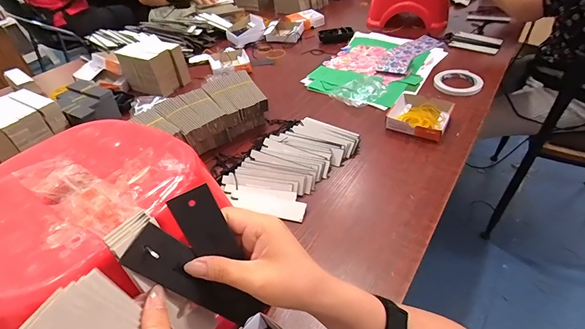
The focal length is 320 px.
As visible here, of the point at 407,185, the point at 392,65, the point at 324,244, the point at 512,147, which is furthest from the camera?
the point at 512,147

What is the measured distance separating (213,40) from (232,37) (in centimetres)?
9.5

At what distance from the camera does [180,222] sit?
23.7 centimetres

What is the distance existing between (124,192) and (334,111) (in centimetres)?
52.8

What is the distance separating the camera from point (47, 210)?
270 mm

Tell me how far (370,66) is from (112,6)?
203.1 cm

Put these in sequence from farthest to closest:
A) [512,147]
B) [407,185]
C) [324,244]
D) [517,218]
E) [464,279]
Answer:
[512,147] > [517,218] > [464,279] > [407,185] > [324,244]

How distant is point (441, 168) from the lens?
0.575 m

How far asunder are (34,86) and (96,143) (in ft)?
2.750

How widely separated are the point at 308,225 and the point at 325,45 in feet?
2.301

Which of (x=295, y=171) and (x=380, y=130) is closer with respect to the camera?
(x=295, y=171)

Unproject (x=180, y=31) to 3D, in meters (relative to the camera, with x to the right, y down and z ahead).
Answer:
(-0.349, -0.413, 1.018)

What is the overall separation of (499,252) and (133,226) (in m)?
1.392

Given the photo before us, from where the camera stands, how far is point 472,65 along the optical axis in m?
0.855

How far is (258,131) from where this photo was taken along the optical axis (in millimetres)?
713

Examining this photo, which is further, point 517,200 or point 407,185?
point 517,200

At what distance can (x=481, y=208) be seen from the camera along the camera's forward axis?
1415 millimetres

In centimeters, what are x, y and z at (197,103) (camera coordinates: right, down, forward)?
(-19.5, -12.6, 67.4)

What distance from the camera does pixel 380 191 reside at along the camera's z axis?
54.3 cm

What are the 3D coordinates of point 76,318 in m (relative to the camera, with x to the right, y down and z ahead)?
(-0.118, 0.084, 0.182)

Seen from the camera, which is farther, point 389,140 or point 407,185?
point 389,140

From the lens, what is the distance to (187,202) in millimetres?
235

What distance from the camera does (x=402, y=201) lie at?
1.723ft
